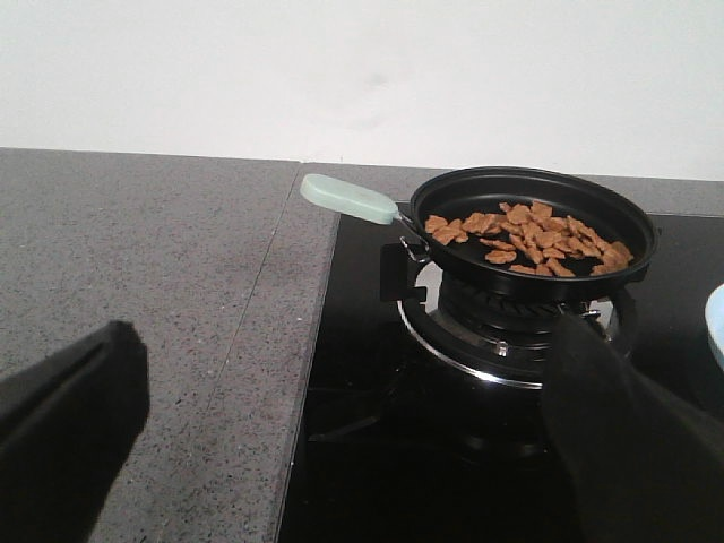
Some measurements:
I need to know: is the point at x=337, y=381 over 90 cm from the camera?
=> No.
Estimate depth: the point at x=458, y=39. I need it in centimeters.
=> 59.2 cm or so.
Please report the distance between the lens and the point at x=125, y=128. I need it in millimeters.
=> 671 mm from the camera.
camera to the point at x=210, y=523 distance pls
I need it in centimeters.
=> Looks like 29.0 cm.
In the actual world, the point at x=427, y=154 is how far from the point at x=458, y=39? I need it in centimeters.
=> Roughly 13.5 cm in a straight line.
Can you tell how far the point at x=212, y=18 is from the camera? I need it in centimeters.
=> Roughly 59.6 cm from the viewpoint.
